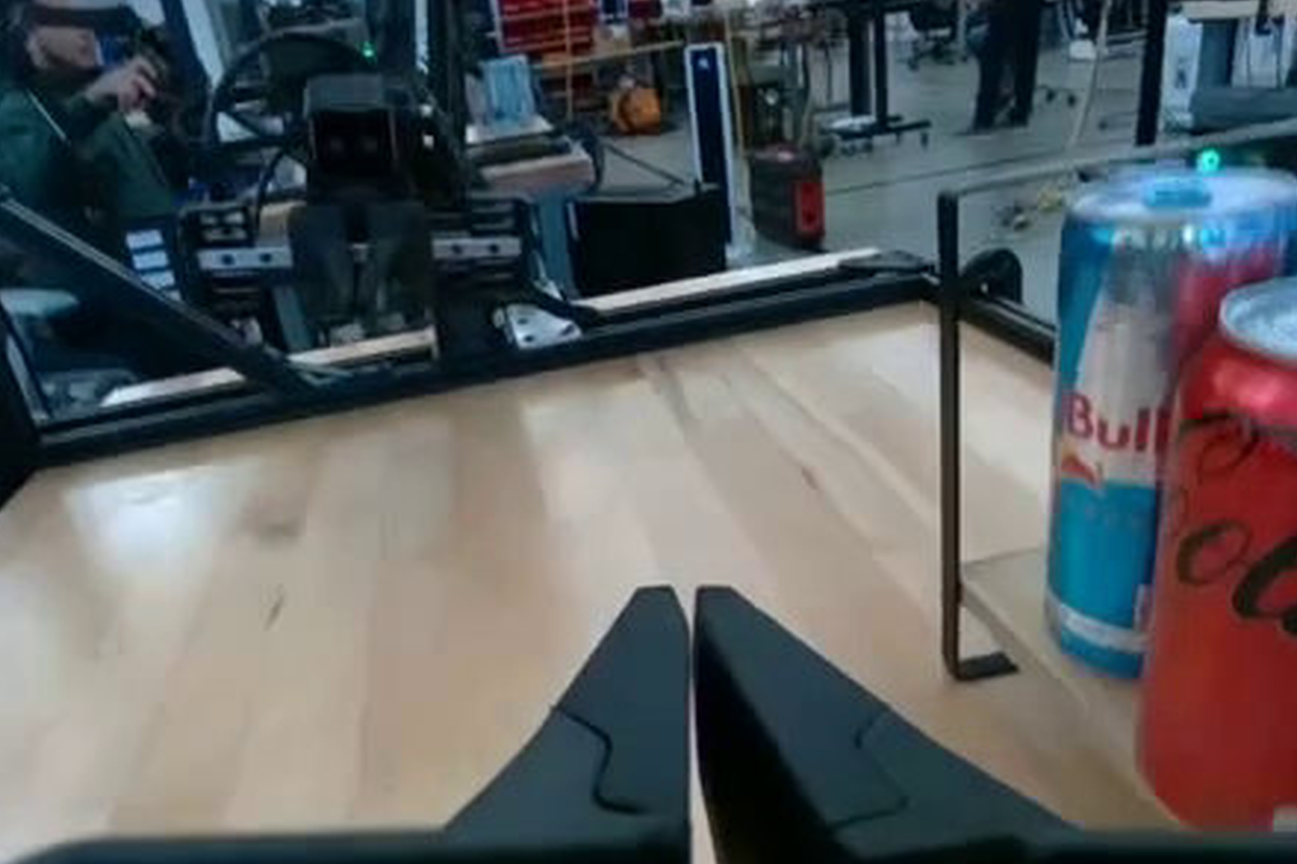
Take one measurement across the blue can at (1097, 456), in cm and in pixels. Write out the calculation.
Physical size ≈ 12.9 cm
Edges: (1044, 609), (1196, 175)
Size in the image = √((1196 − 1044)² + (609 − 175)²) = 460 px
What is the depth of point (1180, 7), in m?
3.284
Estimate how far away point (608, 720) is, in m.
0.073
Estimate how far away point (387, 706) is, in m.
0.383
